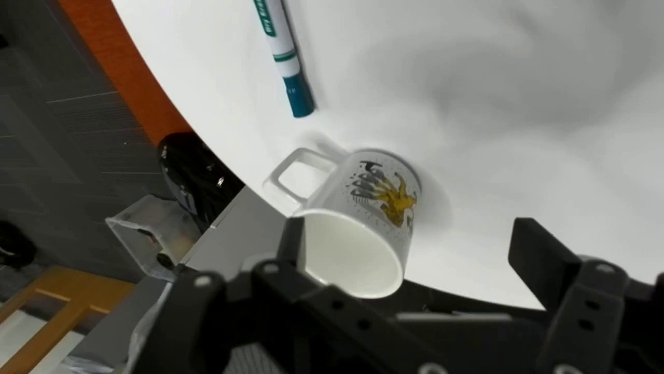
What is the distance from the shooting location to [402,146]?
313 mm

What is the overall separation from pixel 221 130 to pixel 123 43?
4.462 ft

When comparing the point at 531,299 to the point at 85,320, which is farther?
the point at 85,320

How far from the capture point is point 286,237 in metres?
0.14

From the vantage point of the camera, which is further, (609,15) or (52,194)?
(52,194)

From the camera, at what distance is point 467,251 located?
37.3 centimetres

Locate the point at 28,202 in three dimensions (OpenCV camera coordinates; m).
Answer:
(-2.463, 0.121, 3.062)

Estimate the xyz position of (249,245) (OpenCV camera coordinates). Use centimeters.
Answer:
(-27.0, 18.2, 120.1)

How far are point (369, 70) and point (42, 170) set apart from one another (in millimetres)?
2987

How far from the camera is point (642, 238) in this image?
29.4cm

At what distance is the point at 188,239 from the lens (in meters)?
2.02

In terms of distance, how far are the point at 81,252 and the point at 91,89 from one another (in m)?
2.21

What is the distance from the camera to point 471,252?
0.37 metres

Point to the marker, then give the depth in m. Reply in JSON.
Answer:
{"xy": [284, 57], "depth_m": 0.288}

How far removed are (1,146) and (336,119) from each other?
315.6 cm

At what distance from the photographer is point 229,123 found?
368 millimetres

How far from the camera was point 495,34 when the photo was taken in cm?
23.4

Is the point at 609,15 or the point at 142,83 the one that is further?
the point at 142,83

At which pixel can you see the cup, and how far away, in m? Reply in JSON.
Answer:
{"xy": [358, 208], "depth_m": 0.268}
